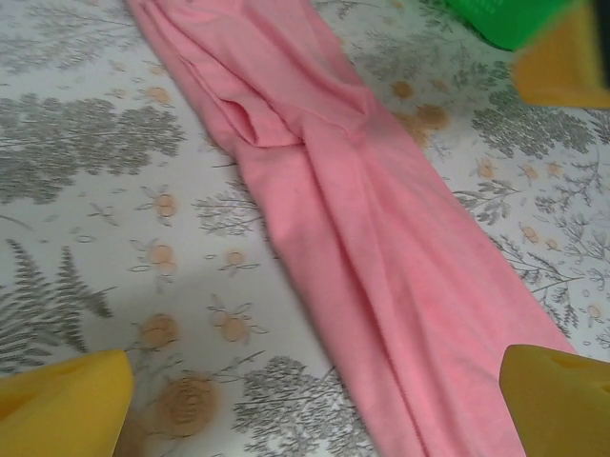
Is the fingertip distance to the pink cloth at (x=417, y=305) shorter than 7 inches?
yes

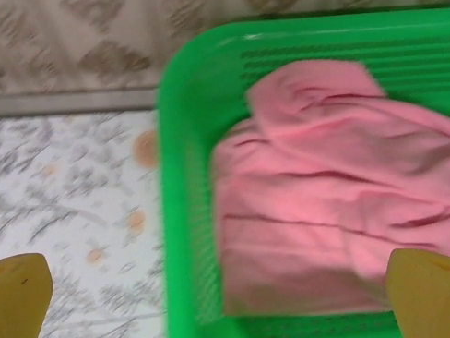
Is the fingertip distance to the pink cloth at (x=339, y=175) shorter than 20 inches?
yes

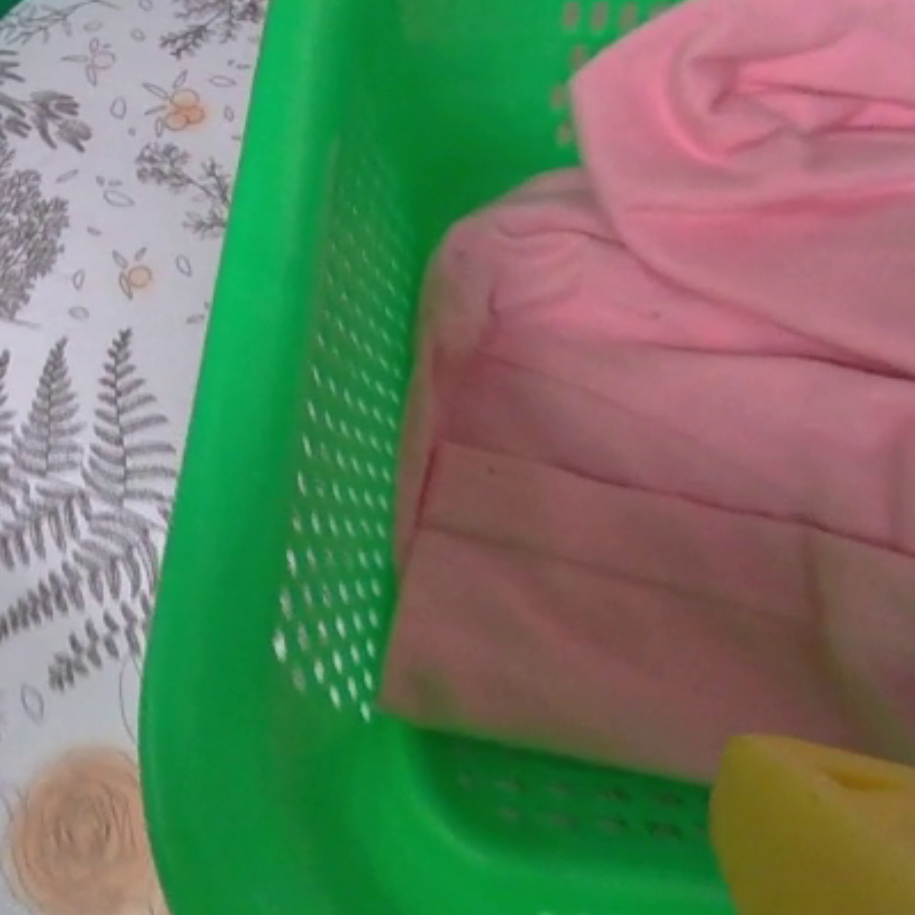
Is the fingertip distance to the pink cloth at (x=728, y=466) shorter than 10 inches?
yes

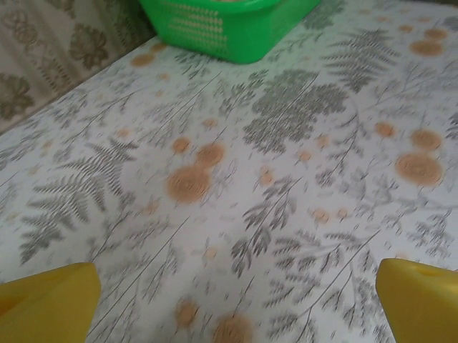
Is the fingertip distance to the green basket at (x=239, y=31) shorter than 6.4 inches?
no

